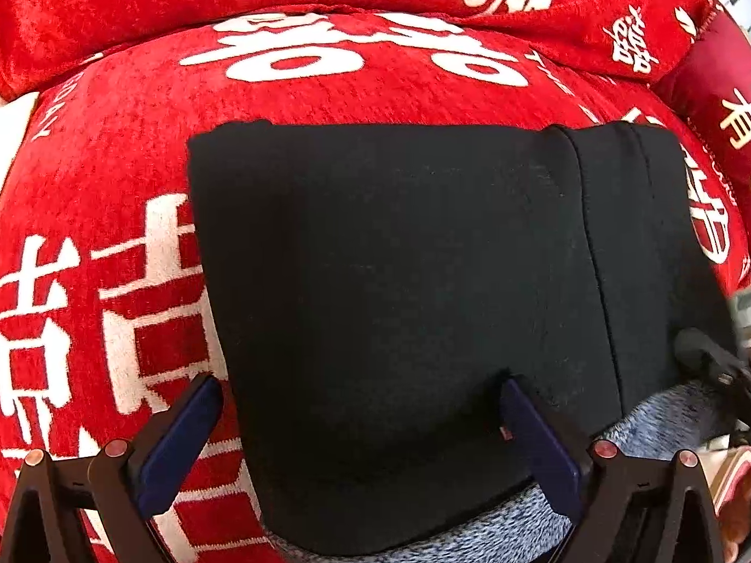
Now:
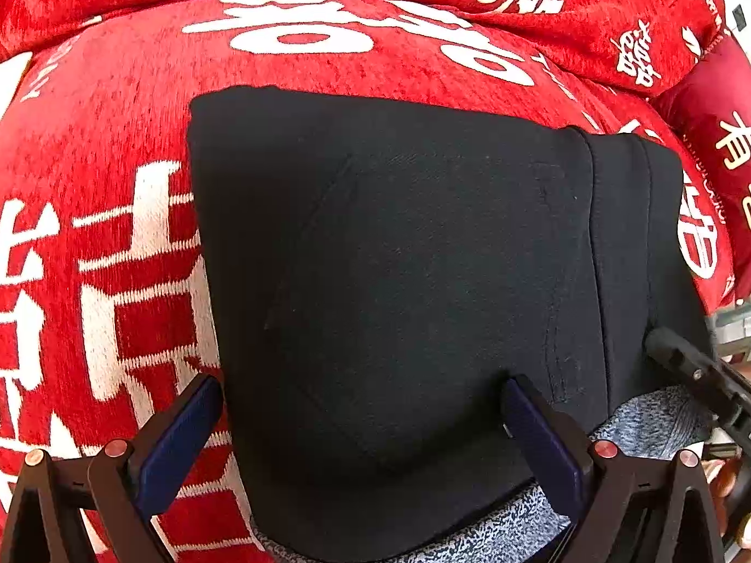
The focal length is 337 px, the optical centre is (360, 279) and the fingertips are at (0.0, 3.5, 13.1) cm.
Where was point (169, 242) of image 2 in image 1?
[181, 269]
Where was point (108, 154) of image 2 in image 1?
[119, 189]
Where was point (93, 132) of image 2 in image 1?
[104, 169]
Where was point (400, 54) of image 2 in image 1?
[390, 69]
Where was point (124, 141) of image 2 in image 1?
[133, 177]
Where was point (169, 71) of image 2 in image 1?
[170, 105]
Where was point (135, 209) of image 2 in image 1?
[147, 240]
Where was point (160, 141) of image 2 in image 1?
[167, 175]
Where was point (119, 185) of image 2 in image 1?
[131, 218]
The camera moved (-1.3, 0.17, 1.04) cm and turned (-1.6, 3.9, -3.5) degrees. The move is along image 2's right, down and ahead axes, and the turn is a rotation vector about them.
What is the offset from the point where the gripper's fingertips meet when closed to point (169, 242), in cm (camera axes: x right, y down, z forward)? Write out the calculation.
Same point in image 1: (181, 269)
Lens distortion: too large to triangulate
Estimated depth: about 13.8 cm
Right of the camera: about -8.8 cm
Down from the camera: about -1.7 cm
From the fingertips = (right, down, depth) - fingertips = (-8.8, -1.7, 13.8) - (0.0, 3.5, 13.1) = (-8.8, -5.2, 0.7) cm
Between the fingers? no
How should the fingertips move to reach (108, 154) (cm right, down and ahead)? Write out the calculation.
Same point in image 1: (119, 189)
Lens distortion: too large to triangulate
Estimated depth: about 14.6 cm
Right of the camera: about -14.7 cm
Down from the camera: about -7.3 cm
From the fingertips = (right, down, depth) - fingertips = (-14.7, -7.3, 14.6) - (0.0, 3.5, 13.1) = (-14.7, -10.8, 1.5) cm
Between the fingers? no
